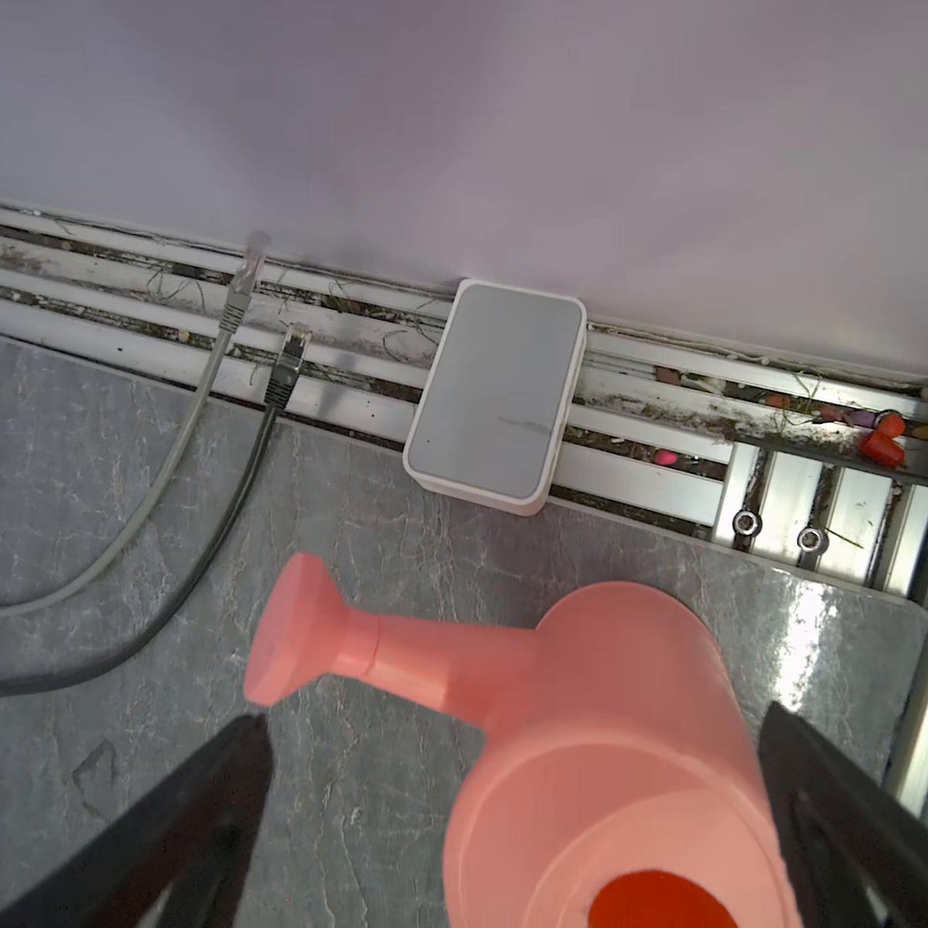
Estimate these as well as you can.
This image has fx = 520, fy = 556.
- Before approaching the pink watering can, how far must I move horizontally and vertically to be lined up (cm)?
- Right by 2.6 cm and down by 5.2 cm.
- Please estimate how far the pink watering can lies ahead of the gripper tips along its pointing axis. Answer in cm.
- 1.6 cm.
